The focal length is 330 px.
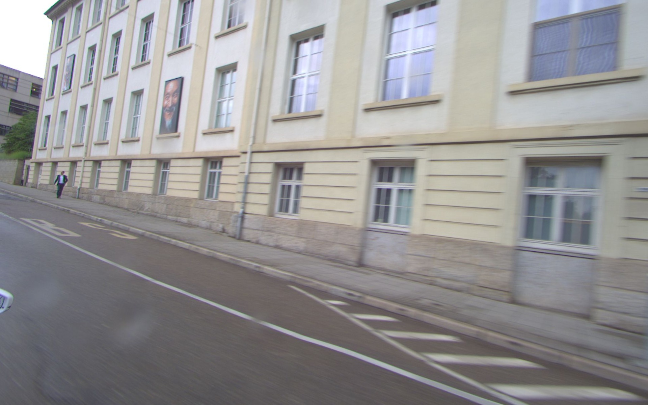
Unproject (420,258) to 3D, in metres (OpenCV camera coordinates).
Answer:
(2.51, 1.20, 8.82)

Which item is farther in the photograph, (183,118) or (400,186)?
(183,118)

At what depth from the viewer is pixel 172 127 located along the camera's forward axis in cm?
1815

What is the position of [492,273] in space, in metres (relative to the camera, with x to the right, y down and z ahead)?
(3.92, 1.39, 7.81)

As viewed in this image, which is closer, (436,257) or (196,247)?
(436,257)

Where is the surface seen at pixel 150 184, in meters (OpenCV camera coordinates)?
(-10.03, -1.50, 19.03)

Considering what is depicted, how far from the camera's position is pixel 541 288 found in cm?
753

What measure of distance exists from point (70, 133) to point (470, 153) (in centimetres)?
3169

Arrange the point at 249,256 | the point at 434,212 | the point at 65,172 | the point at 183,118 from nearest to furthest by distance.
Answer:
1. the point at 434,212
2. the point at 249,256
3. the point at 183,118
4. the point at 65,172

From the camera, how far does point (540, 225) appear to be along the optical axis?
7799 mm

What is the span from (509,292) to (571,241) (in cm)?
176

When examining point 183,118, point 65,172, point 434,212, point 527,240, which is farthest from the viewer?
point 65,172

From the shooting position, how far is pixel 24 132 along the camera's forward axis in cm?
4091

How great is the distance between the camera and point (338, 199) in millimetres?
10647

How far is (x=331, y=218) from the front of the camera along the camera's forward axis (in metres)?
10.7

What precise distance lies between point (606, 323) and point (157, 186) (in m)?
19.8

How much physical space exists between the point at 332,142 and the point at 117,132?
1840 centimetres

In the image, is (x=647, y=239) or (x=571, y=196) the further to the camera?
(x=571, y=196)

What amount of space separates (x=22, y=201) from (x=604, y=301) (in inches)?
988

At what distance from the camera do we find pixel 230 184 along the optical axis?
48.9ft

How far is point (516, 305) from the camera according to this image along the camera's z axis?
25.0 ft

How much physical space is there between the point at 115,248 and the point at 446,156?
886 centimetres

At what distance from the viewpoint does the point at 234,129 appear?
15.2m
